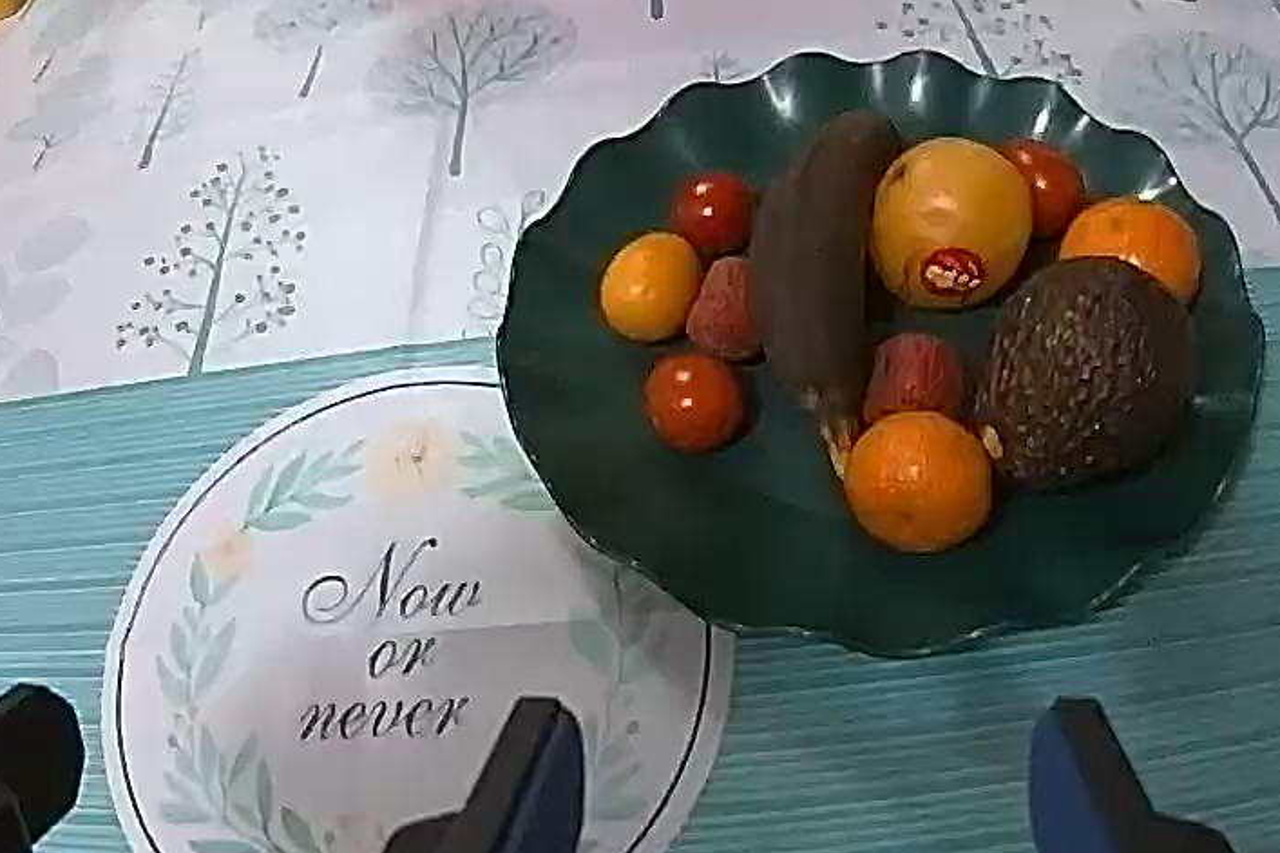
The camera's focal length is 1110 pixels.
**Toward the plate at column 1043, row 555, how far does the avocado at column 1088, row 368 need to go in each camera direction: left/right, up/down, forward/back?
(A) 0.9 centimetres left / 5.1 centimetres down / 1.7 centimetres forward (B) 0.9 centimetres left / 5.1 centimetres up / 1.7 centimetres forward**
A

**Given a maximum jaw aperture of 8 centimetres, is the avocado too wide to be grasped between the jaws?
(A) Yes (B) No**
B

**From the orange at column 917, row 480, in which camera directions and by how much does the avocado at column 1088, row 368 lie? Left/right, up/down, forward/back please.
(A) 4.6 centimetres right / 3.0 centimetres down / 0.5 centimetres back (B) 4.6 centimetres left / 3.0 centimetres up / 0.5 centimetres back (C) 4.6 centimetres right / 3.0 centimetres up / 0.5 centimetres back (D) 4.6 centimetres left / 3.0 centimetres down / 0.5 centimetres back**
C

